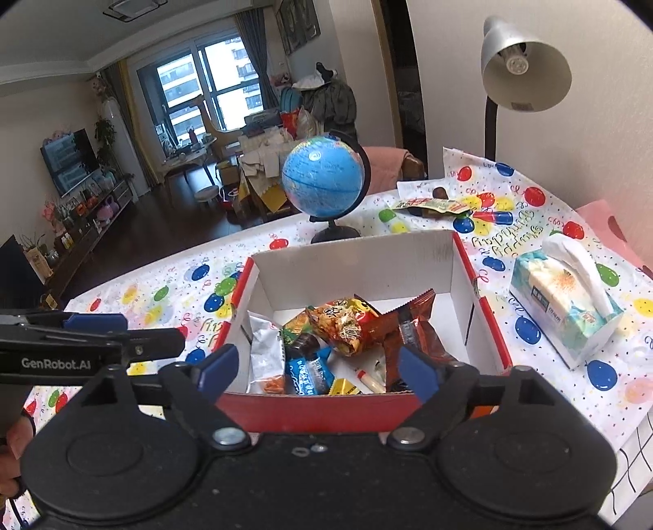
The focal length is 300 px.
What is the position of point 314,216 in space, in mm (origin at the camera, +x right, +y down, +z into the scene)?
(-10, -105, 512)

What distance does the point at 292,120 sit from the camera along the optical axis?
2195mm

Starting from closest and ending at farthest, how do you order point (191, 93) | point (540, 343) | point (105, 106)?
point (540, 343), point (105, 106), point (191, 93)

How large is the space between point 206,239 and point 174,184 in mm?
2266

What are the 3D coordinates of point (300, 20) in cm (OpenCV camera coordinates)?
(-18.5, -244.7, 210.4)

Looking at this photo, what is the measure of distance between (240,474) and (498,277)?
0.474m

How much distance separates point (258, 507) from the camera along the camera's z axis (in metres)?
0.038

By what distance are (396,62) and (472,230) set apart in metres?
4.336

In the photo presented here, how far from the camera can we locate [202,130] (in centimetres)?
416.3

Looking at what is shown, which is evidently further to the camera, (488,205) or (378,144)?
(378,144)

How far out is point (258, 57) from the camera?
3658 millimetres

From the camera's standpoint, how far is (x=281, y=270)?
0.425m

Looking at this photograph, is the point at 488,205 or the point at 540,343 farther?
the point at 488,205

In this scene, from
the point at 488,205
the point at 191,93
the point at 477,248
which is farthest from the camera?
the point at 191,93

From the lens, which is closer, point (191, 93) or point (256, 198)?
point (256, 198)

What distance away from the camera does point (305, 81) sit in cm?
188.3

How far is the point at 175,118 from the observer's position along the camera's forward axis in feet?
13.211

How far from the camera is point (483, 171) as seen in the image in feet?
1.835

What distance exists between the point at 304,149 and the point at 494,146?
0.406m

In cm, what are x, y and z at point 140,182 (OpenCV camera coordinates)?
(-284.7, -152.5, 404.1)

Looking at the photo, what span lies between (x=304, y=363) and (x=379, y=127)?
2.125 meters

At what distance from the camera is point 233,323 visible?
0.332m

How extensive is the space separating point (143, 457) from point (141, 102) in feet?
17.643
